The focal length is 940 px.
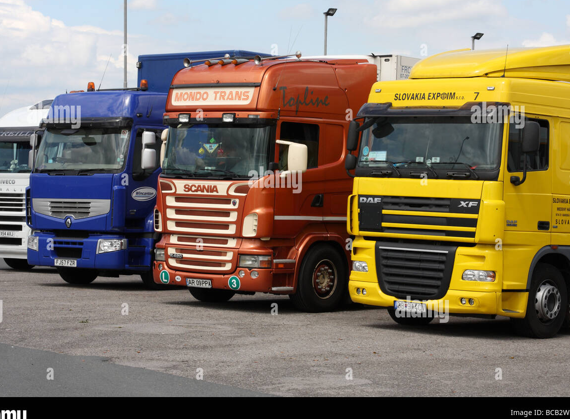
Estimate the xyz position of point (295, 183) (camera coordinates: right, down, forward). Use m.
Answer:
(0.15, -0.39, 14.19)

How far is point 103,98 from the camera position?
17405 millimetres

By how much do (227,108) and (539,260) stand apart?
5.15 meters

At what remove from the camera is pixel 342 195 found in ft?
49.3

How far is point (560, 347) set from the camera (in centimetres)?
1167

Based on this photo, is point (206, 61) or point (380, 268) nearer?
point (380, 268)

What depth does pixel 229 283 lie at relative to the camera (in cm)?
1422

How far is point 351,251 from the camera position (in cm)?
1518

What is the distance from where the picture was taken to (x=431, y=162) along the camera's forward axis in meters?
12.1

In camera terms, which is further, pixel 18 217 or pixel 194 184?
pixel 18 217

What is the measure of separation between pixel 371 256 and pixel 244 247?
2237 mm

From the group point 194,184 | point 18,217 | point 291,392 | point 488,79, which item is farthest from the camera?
point 18,217

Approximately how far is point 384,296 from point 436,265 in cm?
90

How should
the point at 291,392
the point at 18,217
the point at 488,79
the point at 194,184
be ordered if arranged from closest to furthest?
1. the point at 291,392
2. the point at 488,79
3. the point at 194,184
4. the point at 18,217

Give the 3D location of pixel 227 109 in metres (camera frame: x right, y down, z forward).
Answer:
(-0.87, -1.53, 14.37)

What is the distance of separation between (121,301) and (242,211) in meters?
3.07

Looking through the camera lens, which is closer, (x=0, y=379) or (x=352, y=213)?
(x=0, y=379)

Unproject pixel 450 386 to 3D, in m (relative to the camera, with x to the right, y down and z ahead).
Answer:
(1.53, 1.64, 8.76)

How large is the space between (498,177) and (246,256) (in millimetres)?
4188

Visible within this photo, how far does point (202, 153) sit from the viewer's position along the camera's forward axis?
1457 centimetres

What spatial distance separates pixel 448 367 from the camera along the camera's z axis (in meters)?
9.83

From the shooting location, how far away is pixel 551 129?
1225 centimetres

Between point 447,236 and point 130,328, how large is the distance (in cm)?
424
